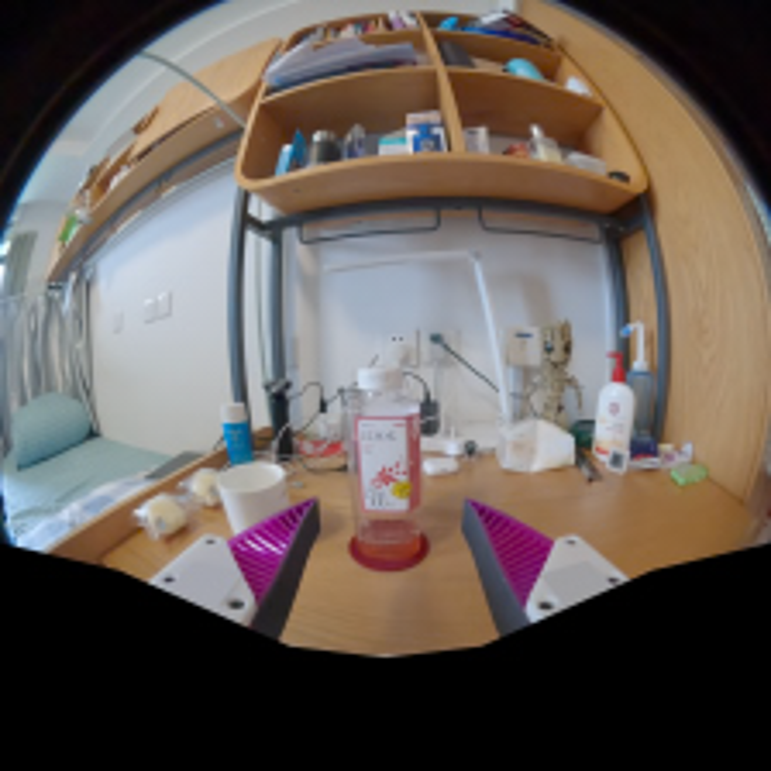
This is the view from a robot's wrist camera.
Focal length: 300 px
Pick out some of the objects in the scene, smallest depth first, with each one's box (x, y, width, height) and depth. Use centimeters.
1. white power strip: [527, 534, 99, 89], 6.8 cm
2. white power strip: [151, 534, 107, 92], 6.9 cm
3. white cup: [217, 461, 72, 73], 24.6 cm
4. clear plastic bottle: [344, 368, 83, 203], 24.7 cm
5. wrapped cream-colored roll: [134, 492, 55, 48], 25.8 cm
6. wrapped cream-colored roll: [189, 468, 31, 38], 34.9 cm
7. white pump bottle: [592, 351, 45, 110], 40.0 cm
8. blue bottle: [220, 403, 35, 62], 44.6 cm
9. white tissue pack: [496, 420, 79, 52], 44.6 cm
10. white power strip: [420, 420, 79, 38], 59.3 cm

